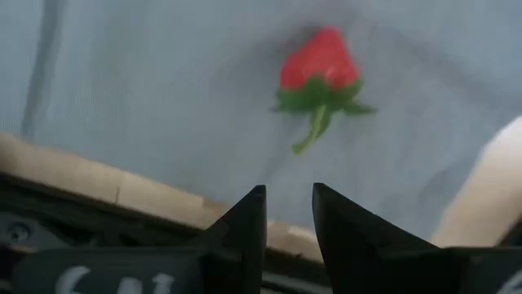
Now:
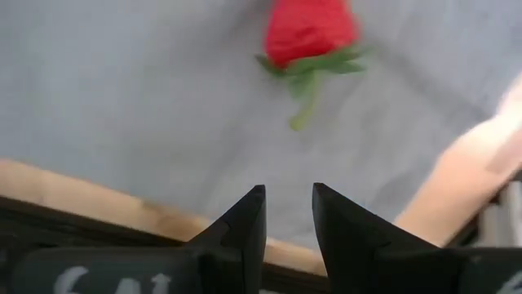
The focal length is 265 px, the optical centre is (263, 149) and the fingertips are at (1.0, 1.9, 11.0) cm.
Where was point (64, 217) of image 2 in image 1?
[136, 214]
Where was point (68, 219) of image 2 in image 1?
[141, 214]
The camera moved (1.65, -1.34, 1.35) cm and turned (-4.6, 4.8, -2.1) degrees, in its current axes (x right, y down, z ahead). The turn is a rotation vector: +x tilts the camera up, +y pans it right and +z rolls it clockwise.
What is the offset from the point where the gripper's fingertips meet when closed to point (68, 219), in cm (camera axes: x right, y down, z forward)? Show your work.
Same point in image 1: (141, 214)
Lens distortion: small
With the camera's turn undone = (141, 214) rotated by (4.6, -4.8, 2.1) degrees = (113, 189)
Disparity in x = 113 - 68 = 45 px
Pixels from centre = 113 - 263 = -150 px
Depth = (focal length * move right - pixels from centre * move ahead) / disparity = (265 * 1.65 - (-150) * 1.35) / 45 = (437.25 - (-202.5)) / 45 = 639.75 / 45 = 14.2 cm
Right of the camera ≈ -10.6 cm
Down from the camera ≈ 3.8 cm
Offset = (right, down, depth) - fingertips = (-10.6, 3.8, 14.2) - (1.0, 1.9, 11.0) = (-11.6, 1.9, 3.2) cm
Between the fingers? no
